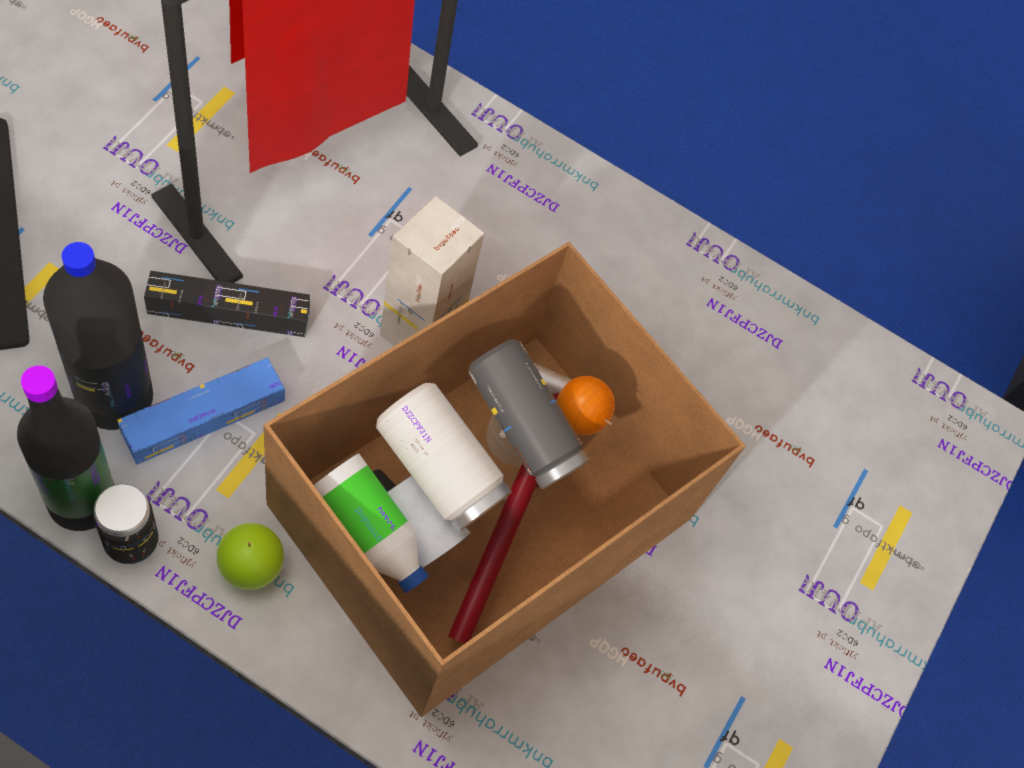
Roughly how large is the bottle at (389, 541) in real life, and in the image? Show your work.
Actual size ≈ 14.3 cm
Edge pixels: (336, 469), (420, 582)
Apparent size = √((420 − 336)² + (582 − 469)²) = 141 px
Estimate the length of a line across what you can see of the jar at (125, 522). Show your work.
Actual size ≈ 5.8 cm
Edge pixels: (97, 530), (153, 516)
Apparent size = √((153 − 97)² + (530 − 516)²) = 58 px
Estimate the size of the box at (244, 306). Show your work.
Actual size ≈ 19.2 cm
Edge pixels: (145, 291), (308, 316)
Apparent size = √((308 − 145)² + (316 − 291)²) = 165 px
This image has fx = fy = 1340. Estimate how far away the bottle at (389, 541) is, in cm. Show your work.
Distance = focal length × actual size / apparent size = 1340 × 14.3 / 141 = 135.9 cm
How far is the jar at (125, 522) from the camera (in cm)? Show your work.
Distance = focal length × actual size / apparent size = 1340 × 5.8 / 58 = 134.0 cm
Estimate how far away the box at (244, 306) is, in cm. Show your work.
Distance = focal length × actual size / apparent size = 1340 × 19.2 / 165 = 155.9 cm
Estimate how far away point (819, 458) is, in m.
1.667
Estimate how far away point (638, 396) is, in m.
1.539
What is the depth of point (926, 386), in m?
1.738
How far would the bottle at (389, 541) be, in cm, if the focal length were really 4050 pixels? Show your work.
Distance = focal length × actual size / apparent size = 4050 × 14.3 / 141 = 410.7 cm
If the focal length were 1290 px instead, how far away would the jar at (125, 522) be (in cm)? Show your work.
Distance = focal length × actual size / apparent size = 1290 × 5.8 / 58 = 129.0 cm
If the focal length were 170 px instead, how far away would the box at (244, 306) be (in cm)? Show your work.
Distance = focal length × actual size / apparent size = 170 × 19.2 / 165 = 19.8 cm
